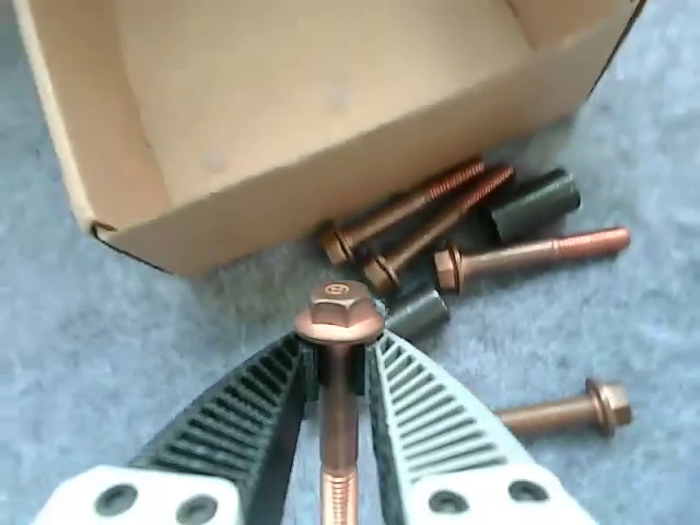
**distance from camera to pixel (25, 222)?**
about 9 inches

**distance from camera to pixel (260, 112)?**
about 9 inches

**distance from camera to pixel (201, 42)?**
about 9 inches

